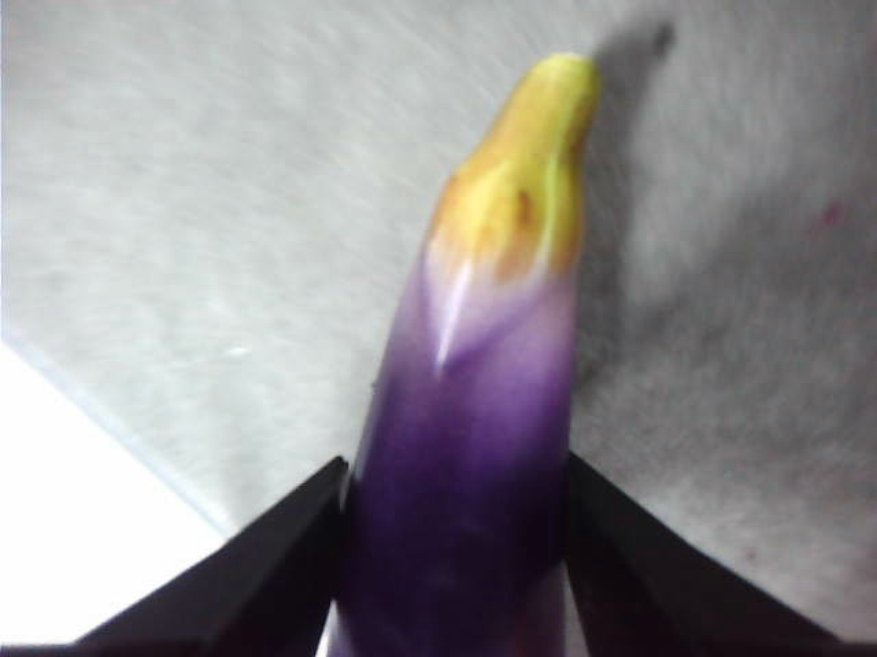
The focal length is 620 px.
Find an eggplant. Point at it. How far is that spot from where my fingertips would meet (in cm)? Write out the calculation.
Where the fingertips would meet: pixel (454, 475), depth ~ 12.3 cm
Eggplant: pixel (481, 383), depth ~ 8.8 cm
Ahead = object depth - fingertip depth = 8.8 - 12.3 = -3.5 cm
Right of the fingertips ~ 0.4 cm
Down from the fingertips ~ -2.1 cm
Distance = sqrt(ahead**2 + right**2 + down**2) = sqrt((-3.5)**2 + 0.4**2 + (-2.1)**2) = 4.1 cm
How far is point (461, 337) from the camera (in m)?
0.09
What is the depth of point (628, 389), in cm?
11.8
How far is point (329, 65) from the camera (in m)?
0.12
